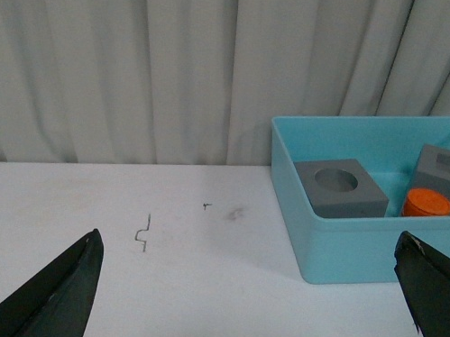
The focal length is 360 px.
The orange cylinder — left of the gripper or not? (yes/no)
no
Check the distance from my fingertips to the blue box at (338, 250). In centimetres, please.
29.9
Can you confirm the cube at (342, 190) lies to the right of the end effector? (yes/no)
yes
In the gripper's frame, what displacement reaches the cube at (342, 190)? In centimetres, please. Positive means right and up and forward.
[15.2, -17.9, 27.9]
